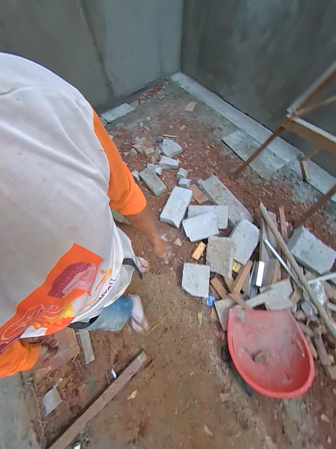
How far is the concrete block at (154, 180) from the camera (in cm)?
156.7
